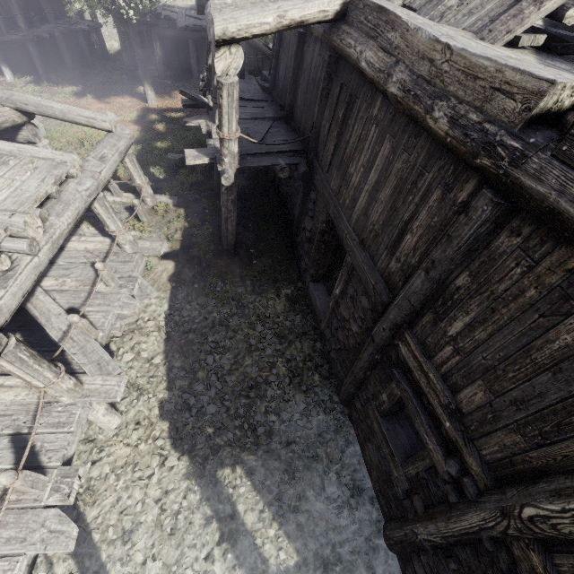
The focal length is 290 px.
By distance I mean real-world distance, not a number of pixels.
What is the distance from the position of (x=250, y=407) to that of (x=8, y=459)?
14.3 feet

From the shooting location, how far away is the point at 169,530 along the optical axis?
5.68 metres

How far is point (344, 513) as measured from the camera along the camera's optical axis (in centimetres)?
603

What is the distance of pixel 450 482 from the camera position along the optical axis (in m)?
3.63

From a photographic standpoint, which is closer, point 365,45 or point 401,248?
point 401,248

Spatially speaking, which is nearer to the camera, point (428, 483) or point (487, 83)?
point (487, 83)

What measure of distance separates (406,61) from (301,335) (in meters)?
6.40

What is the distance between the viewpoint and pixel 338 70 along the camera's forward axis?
5.54m

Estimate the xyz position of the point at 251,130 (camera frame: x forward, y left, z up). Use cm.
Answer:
(798, 98, 435)

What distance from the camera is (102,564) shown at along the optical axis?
5.35 meters

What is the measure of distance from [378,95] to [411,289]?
313 cm

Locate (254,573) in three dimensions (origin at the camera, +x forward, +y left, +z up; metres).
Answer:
(5.42, 0.62, -5.41)

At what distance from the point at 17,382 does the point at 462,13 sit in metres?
9.73

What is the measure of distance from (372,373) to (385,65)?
4888mm

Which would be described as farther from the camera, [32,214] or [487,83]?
[32,214]

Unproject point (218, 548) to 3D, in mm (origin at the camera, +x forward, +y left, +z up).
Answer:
(5586, 1335, -5088)

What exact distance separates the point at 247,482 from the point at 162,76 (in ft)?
82.6

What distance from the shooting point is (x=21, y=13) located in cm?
1631

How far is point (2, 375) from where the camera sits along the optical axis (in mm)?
5594

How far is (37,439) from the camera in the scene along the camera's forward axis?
4895 mm

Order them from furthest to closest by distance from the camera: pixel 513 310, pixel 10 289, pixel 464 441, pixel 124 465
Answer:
pixel 124 465
pixel 10 289
pixel 464 441
pixel 513 310

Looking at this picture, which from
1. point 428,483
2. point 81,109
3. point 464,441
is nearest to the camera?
point 464,441

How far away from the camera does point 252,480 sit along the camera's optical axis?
6.26 metres
